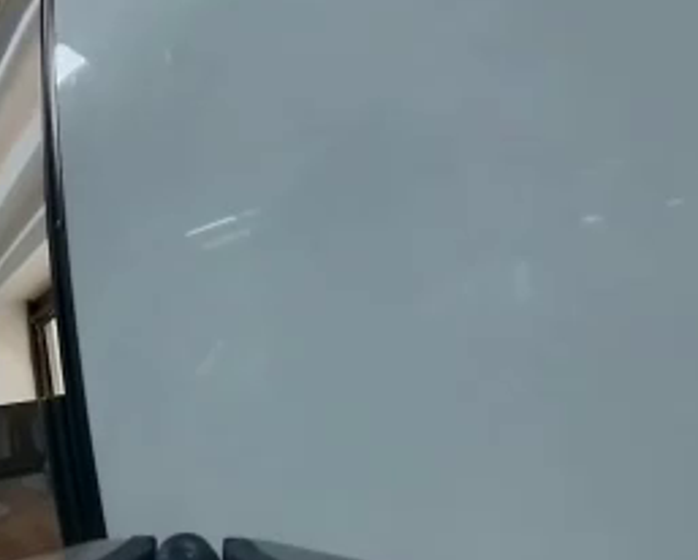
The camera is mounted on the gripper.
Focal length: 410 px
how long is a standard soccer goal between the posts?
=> A full-size soccer goal is 7.32 m wide between the posts.
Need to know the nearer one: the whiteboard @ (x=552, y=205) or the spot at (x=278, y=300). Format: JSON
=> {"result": "whiteboard @ (x=552, y=205)"}
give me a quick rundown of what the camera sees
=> A plain, glossy grey-blue panel with a dark edge on its left takes up nearly the whole view, with some faint light reflections on it. A strip of a room with pale walls and something brown-framed shows at the far left. Dark gripper parts poke in at the bottom.
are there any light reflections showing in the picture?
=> Yes, there are a few bright streaks and spots reflected on the glossy surface.
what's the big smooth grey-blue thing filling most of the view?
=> It's a large flat glossy panel that looks like a whiteboard or a screen.
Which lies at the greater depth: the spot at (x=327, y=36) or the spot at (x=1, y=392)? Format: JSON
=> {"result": "spot at (x=1, y=392)"}
